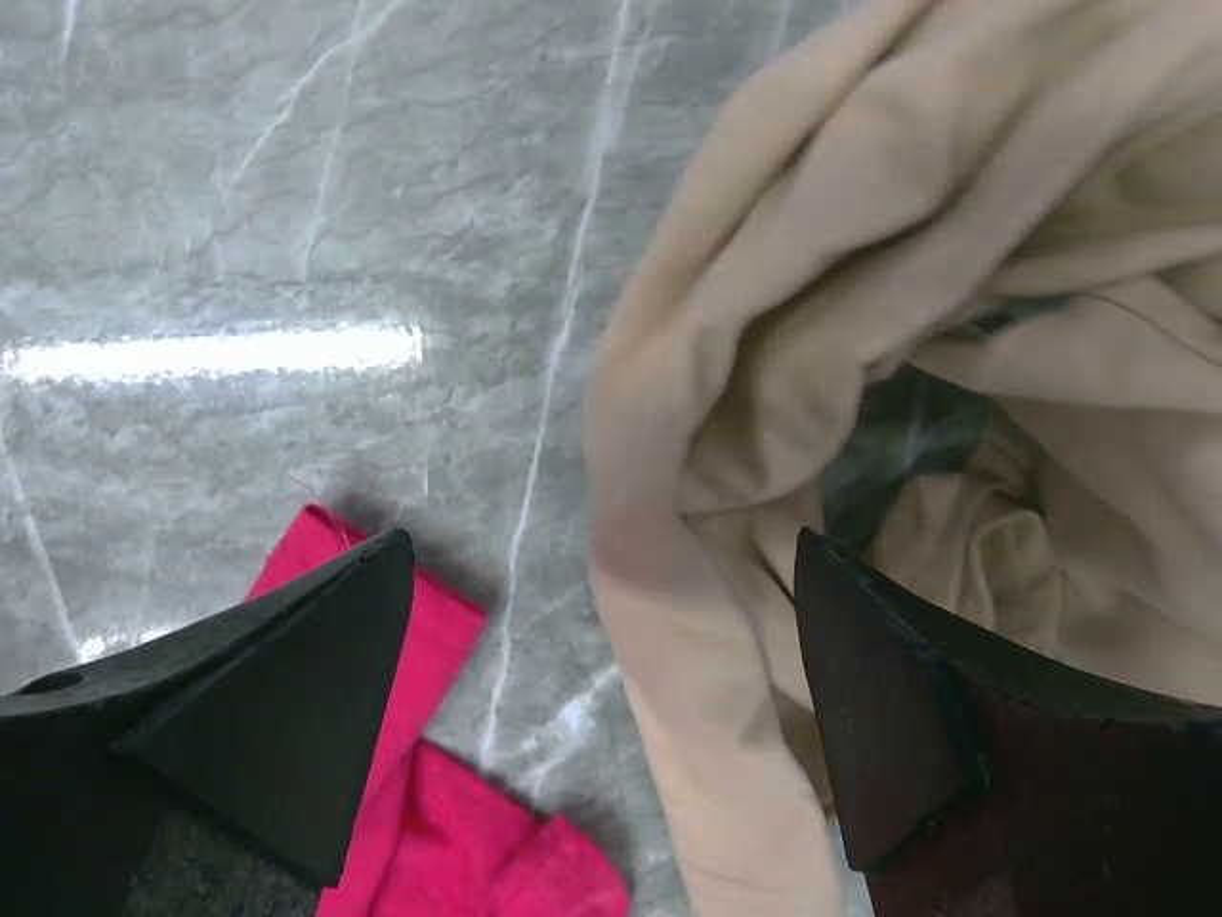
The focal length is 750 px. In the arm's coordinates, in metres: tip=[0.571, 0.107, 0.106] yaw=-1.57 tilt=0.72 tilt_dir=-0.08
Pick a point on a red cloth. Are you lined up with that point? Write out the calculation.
Red cloth: at (443, 845)
Where the gripper would land if lowered straight down: (597, 521)
Offset right in the picture ~ -0.050 m
Offset up in the picture ~ -0.122 m
Picture right, in the arm's axes = (cos(yaw), sin(yaw)) = (cos(-1.57), sin(-1.57)) = (0.001, -1.000)
Picture up, in the arm's axes = (-sin(yaw), cos(yaw)) = (1.000, 0.001)
Move = offset right * picture right + offset up * picture up = -0.050 * (0.001, -1.000) + (-0.122) * (1.000, 0.001) = (-0.122, 0.050) m
Target = tip + move = (0.571, 0.107) + (-0.122, 0.050) = (0.449, 0.157) m
Length of the move = sqrt((-0.122)**2 + 0.050**2) = 0.132 m
Lined up (within 0.02 m)? 0.132 >= 0.02, so no
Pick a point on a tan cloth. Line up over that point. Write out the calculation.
Tan cloth: at (944, 157)
Where the gripper would land if lowered straight down: (597, 521)
Offset right in the picture ~ 0.058 m
Offset up in the picture ~ 0.071 m
Picture right, in the arm's axes = (cos(yaw), sin(yaw)) = (cos(-1.57), sin(-1.57)) = (0.001, -1.000)
Picture up, in the arm's axes = (-sin(yaw), cos(yaw)) = (1.000, 0.001)
Move = offset right * picture right + offset up * picture up = 0.058 * (0.001, -1.000) + 0.071 * (1.000, 0.001) = (0.071, -0.058) m
Target = tip + move = (0.571, 0.107) + (0.071, -0.058) = (0.642, 0.049) m
Length of the move = sqrt(0.071**2 + (-0.058)**2) = 0.092 m
Lined up already (within 0.02 m)? 0.092 >= 0.02, so no
